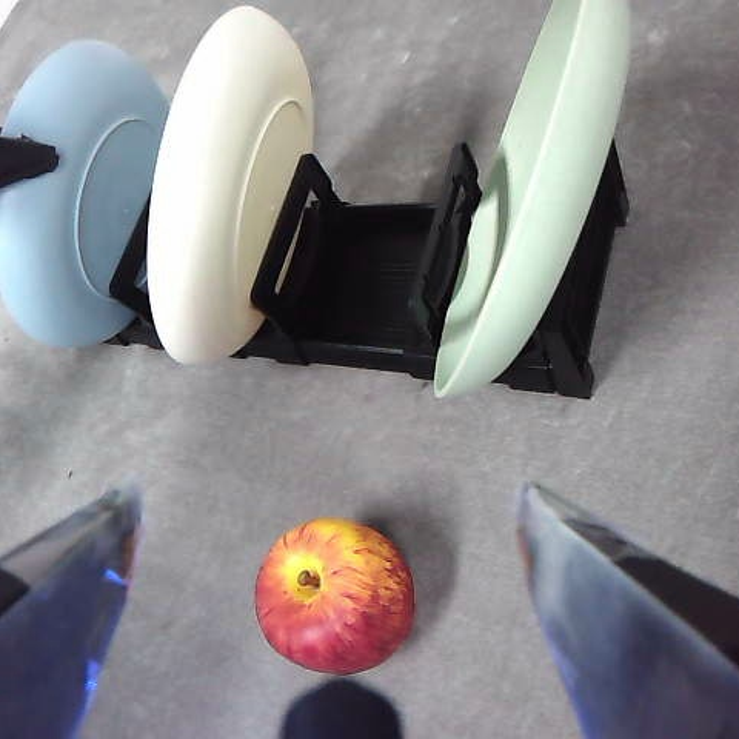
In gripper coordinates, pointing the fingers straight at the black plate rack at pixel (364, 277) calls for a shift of 0.023 m right and 0.038 m down.
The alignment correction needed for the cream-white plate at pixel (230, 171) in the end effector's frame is 0.046 m left and 0.040 m up.
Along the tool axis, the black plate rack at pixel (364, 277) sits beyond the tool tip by 0.334 m.
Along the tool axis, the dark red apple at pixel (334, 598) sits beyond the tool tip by 0.138 m.
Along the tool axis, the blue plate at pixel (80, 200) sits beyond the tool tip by 0.313 m.
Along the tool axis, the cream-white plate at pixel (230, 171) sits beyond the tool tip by 0.219 m.
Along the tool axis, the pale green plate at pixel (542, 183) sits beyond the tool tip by 0.117 m.
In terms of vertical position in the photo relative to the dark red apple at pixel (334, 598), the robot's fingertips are further up.
